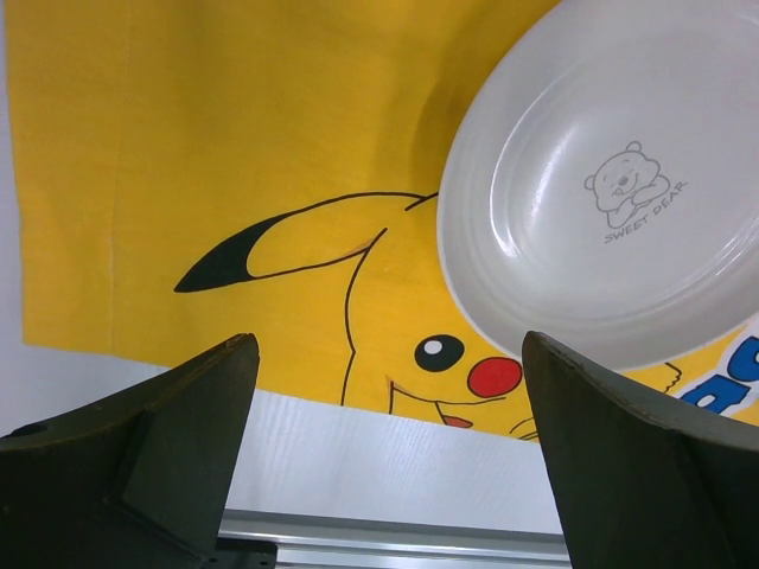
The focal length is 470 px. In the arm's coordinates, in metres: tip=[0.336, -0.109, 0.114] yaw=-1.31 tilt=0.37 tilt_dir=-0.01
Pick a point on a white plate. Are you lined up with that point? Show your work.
White plate: at (599, 213)
Going straight down, the gripper lands at: (371, 231)
Error right in the image ~ 0.113 m
Error up in the image ~ 0.006 m
Image right, in the arm's axes = (cos(yaw), sin(yaw)) = (cos(-1.31), sin(-1.31)) = (0.258, -0.966)
Image up, in the arm's axes = (-sin(yaw), cos(yaw)) = (0.966, 0.258)
Move = error right * image right + error up * image up = 0.113 * (0.258, -0.966) + 0.006 * (0.966, 0.258) = (0.035, -0.108) m
Target = tip + move = (0.336, -0.109) + (0.035, -0.108) = (0.371, -0.217) m
Length of the move = sqrt(0.035**2 + (-0.108)**2) = 0.114 m
Lined up (within 0.02 m)? 0.114 >= 0.02, so no
